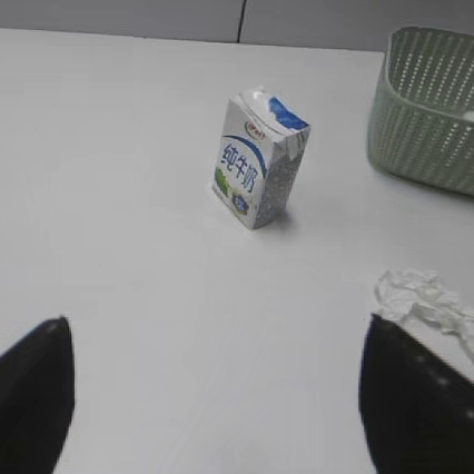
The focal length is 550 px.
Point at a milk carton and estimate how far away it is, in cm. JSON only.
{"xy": [265, 137], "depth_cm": 41.0}
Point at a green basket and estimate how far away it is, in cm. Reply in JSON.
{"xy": [441, 75], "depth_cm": 59.9}
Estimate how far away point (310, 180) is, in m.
0.52
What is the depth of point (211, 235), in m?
0.47
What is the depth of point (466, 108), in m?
0.61
